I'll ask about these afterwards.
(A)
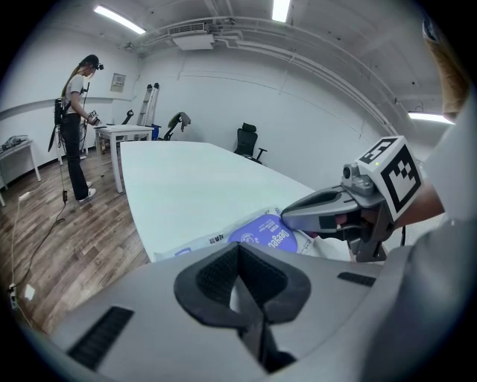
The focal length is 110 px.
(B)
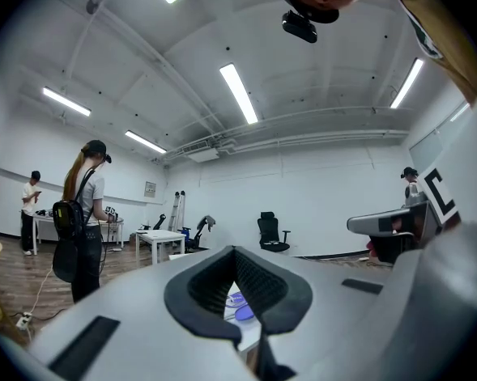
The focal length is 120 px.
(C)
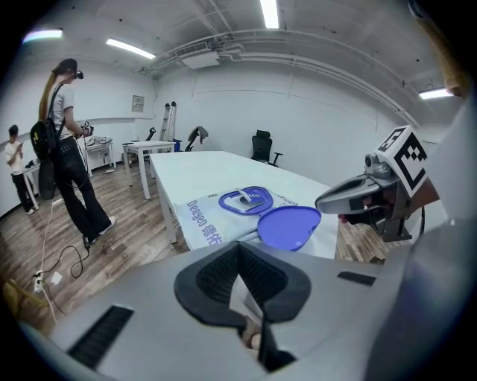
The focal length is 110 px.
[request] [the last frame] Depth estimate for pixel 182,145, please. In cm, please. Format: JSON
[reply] {"result_cm": 325}
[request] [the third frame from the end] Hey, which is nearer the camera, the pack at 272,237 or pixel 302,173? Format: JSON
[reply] {"result": "pack at 272,237"}
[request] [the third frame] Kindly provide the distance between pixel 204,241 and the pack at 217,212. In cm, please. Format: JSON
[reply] {"result_cm": 5}
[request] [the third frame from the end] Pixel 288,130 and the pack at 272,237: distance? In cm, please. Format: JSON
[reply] {"result_cm": 285}
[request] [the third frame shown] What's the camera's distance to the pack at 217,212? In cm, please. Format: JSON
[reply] {"result_cm": 16}
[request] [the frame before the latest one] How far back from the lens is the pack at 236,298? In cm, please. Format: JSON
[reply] {"result_cm": 36}
